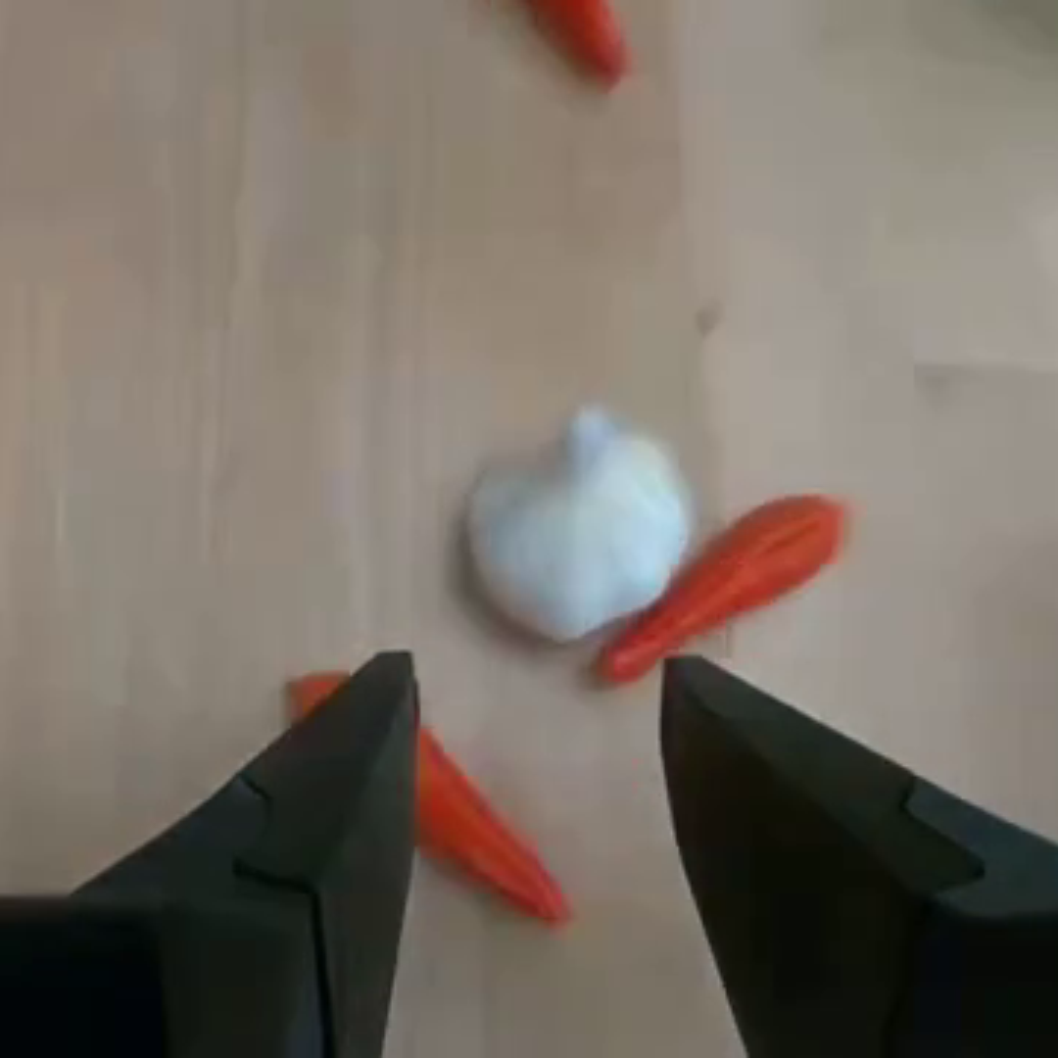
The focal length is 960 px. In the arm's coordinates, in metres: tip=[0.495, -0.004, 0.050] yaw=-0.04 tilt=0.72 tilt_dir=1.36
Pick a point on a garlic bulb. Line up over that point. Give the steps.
Garlic bulb: pixel (577, 530)
Going straight down, the gripper lands at: (461, 754)
Gap right in the image ≈ 0.014 m
Gap up in the image ≈ 0.031 m
Image right, in the arm's axes = (cos(yaw), sin(yaw)) = (cos(-0.04), sin(-0.04)) = (0.999, -0.040)
Image up, in the arm's axes = (-sin(yaw), cos(yaw)) = (0.040, 0.999)
Move = gap right * image right + gap up * image up = 0.014 * (0.999, -0.040) + 0.031 * (0.040, 0.999) = (0.015, 0.030) m
New position = tip + move = (0.495, -0.004) + (0.015, 0.030) = (0.510, 0.026) m
Length of the move = sqrt(0.015^2 + 0.030^2) = 0.034 m
Already lined up (within 0.02 m)? 0.034 >= 0.02, so no
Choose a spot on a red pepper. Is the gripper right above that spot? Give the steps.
Red pepper: pixel (468, 818)
Going straight down, the gripper lands at: (461, 754)
Gap right in the image ≈ -0.001 m
Gap up in the image ≈ -0.011 m
Image right, in the arm's axes = (cos(yaw), sin(yaw)) = (cos(-0.04), sin(-0.04)) = (0.999, -0.040)
Image up, in the arm's axes = (-sin(yaw), cos(yaw)) = (0.040, 0.999)
Move = gap right * image right + gap up * image up = -0.001 * (0.999, -0.040) + (-0.011) * (0.040, 0.999) = (-0.001, -0.011) m
New position = tip + move = (0.495, -0.004) + (-0.001, -0.011) = (0.494, -0.015) m
Length of the move = sqrt((-0.001)^2 + (-0.011)^2) = 0.011 m
Lined up (within 0.02 m)? 0.011 < 0.02, so yes
